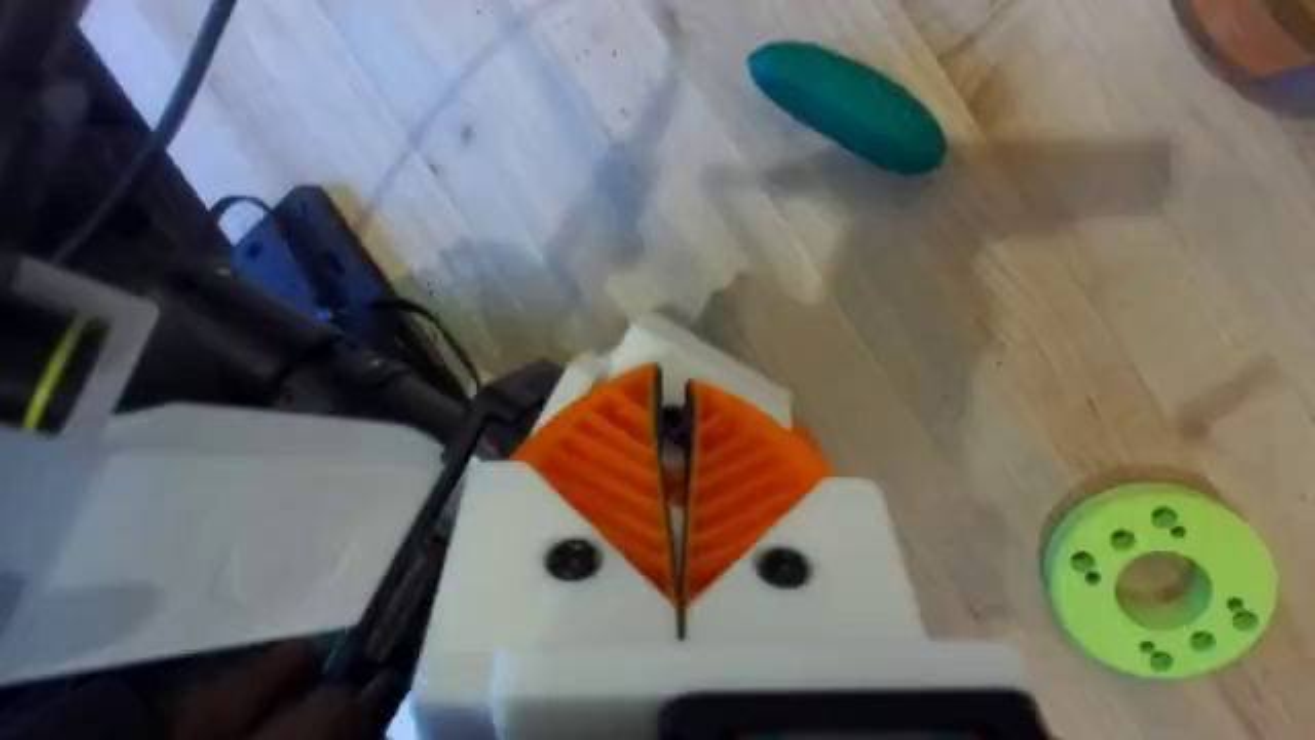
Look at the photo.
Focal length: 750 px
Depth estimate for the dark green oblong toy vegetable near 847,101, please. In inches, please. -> 12.2 in.
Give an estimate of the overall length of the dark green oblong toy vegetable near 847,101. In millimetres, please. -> 89 mm.
